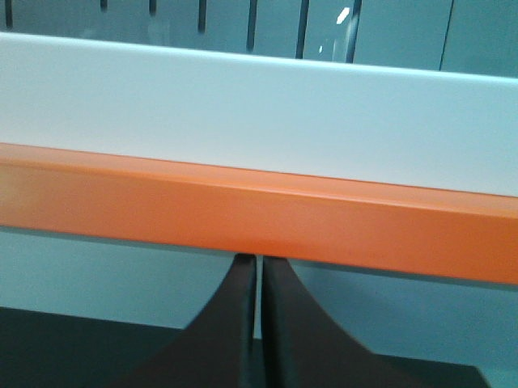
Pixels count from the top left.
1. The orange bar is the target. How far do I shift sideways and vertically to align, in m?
About 0.024 metres to the right and 0.022 metres up.
